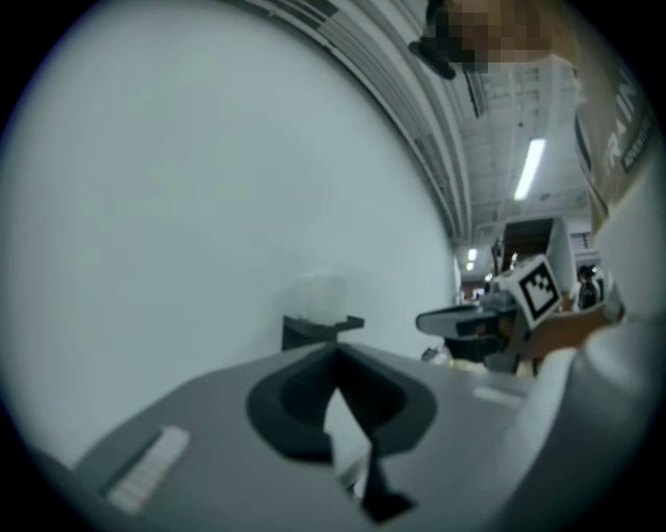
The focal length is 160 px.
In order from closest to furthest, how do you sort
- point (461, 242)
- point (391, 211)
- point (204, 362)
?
point (204, 362) < point (391, 211) < point (461, 242)

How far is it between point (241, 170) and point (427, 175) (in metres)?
2.494

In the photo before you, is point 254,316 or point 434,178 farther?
point 434,178

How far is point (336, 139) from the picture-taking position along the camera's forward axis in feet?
1.743

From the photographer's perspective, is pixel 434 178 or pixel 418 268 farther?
pixel 434 178

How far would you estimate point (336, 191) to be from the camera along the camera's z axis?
0.498 meters

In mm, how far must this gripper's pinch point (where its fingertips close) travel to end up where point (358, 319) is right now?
276

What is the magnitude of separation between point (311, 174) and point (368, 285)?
0.430m

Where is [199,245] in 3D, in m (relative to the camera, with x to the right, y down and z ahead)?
(-0.235, -0.034, 0.222)

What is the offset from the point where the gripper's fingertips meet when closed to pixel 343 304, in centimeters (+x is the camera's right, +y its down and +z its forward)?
(1.2, 3.2, 22.0)

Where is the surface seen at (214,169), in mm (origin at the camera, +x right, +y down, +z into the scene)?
(-239, -191, 240)

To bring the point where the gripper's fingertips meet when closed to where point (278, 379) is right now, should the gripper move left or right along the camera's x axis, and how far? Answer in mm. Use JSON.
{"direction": "left", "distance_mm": 32}

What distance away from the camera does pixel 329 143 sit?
0.496m

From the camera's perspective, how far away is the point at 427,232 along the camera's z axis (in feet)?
4.863

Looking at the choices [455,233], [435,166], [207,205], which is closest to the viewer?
[207,205]

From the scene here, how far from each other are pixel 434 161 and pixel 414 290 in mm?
1732

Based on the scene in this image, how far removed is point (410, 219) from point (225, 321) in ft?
4.013

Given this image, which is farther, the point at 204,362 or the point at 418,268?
the point at 418,268

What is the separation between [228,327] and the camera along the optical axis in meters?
0.242

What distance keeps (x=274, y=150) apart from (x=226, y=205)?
20.6 cm

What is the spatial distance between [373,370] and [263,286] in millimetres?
285

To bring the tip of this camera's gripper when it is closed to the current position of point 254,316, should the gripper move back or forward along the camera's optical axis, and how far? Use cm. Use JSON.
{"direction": "forward", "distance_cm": 17.1}

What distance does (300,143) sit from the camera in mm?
399

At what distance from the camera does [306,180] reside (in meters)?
0.409

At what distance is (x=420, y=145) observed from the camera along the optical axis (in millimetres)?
1423

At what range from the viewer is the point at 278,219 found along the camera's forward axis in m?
0.340

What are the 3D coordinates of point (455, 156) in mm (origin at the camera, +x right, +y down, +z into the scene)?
(1546, -1401, 1473)
